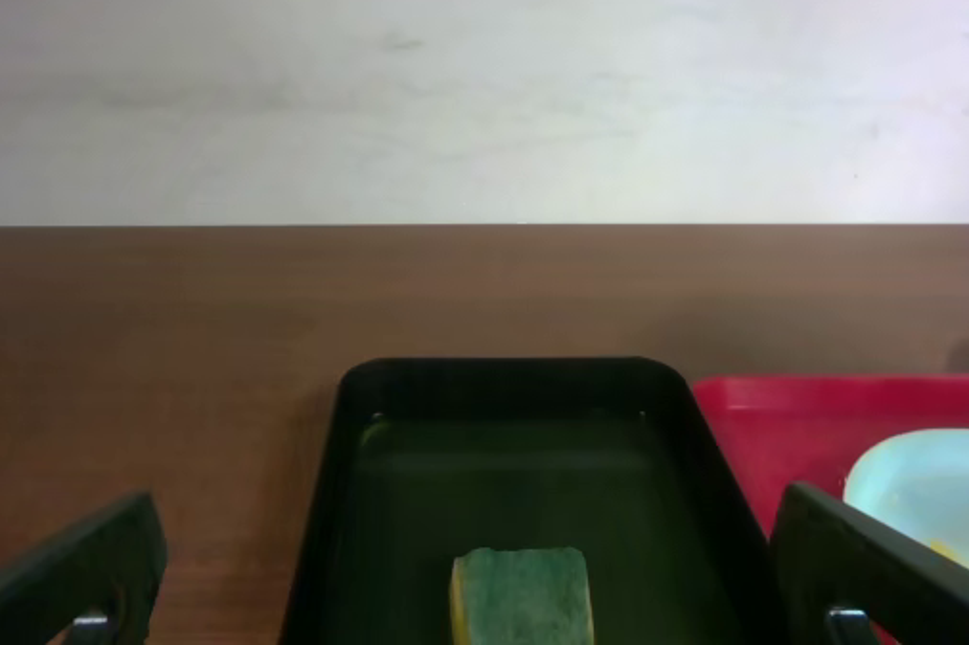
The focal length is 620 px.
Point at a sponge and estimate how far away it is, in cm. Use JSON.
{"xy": [518, 594], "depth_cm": 23.9}
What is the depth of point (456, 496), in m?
0.320
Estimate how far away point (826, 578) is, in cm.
8.2
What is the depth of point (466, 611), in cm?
23.5
